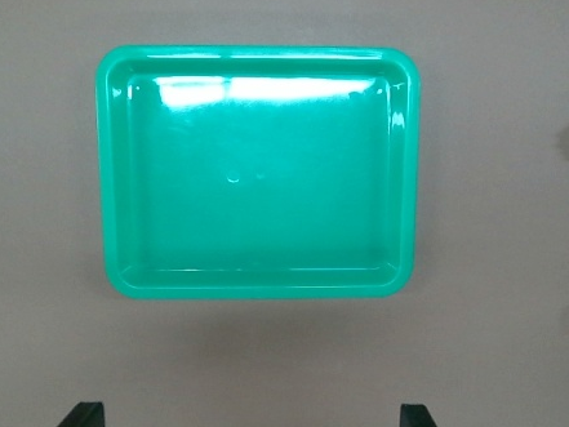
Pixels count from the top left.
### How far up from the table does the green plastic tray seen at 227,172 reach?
3.5cm

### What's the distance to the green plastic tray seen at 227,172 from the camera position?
55.1cm

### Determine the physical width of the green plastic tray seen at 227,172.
33.2cm

